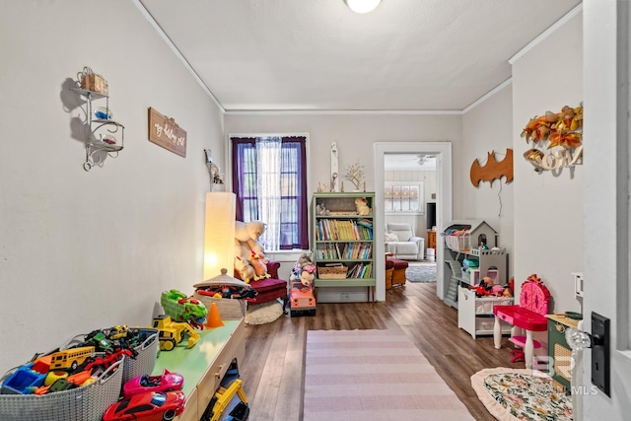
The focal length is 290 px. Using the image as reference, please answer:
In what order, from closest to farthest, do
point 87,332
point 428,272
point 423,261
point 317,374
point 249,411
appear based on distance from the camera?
point 87,332, point 249,411, point 317,374, point 428,272, point 423,261

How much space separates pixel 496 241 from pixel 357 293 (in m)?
1.84

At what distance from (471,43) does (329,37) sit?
1215 mm

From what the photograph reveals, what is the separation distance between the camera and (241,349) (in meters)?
2.16

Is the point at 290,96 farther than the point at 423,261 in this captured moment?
No

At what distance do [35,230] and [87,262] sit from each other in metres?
0.33

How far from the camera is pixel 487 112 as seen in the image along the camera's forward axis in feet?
11.8

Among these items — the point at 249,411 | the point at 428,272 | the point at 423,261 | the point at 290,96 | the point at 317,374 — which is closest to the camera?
the point at 249,411

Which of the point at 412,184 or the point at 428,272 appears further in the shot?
the point at 412,184

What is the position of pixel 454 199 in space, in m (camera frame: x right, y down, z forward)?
(1.98, -0.16, 4.18)

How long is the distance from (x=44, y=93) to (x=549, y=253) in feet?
10.6

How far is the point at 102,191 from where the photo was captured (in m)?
1.54

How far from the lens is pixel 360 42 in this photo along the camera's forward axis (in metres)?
2.44

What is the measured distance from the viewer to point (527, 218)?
8.16 feet

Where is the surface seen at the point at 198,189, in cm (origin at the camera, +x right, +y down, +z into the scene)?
(-123, -22, 306)

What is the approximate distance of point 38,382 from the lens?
0.93m

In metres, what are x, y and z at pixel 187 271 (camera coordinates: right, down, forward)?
(-1.18, 0.56, 2.69)

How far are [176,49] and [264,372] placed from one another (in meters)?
2.77

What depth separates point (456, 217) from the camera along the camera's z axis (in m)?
4.18

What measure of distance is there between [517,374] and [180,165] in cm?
317

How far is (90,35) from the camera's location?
4.81 feet

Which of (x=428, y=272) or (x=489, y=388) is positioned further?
(x=428, y=272)

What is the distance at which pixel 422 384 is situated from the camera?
2018 millimetres
